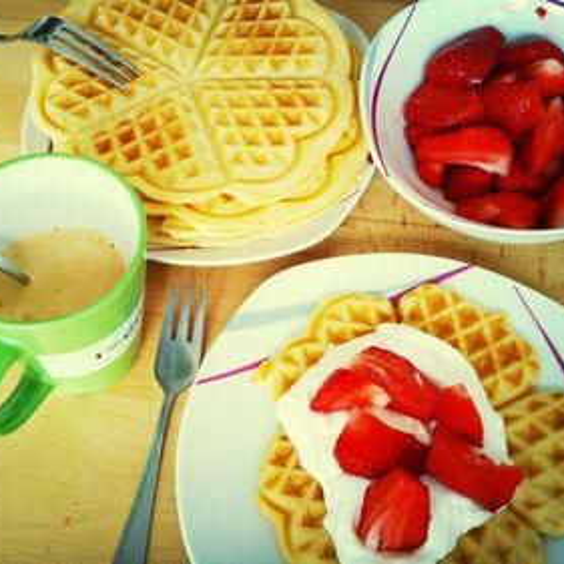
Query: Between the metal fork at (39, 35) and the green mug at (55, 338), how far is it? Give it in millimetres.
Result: roughly 210 millimetres
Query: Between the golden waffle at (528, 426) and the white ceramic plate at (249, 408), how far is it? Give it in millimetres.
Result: roughly 124 millimetres
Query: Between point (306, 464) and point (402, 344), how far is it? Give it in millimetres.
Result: roughly 72 millimetres
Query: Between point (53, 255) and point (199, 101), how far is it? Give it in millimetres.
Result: roughly 134 millimetres
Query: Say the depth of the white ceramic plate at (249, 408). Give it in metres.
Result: I'd say 0.514 metres.
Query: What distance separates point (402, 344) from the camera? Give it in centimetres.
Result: It's 51.9 centimetres away.
